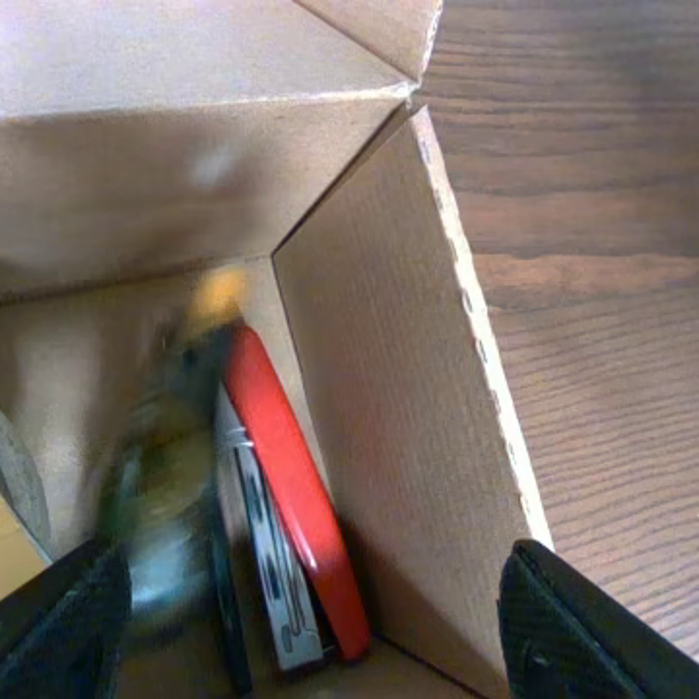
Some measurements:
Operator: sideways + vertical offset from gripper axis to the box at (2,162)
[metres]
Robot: 0.052m to the left; 0.054m up.
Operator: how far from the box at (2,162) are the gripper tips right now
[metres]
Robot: 0.084m.
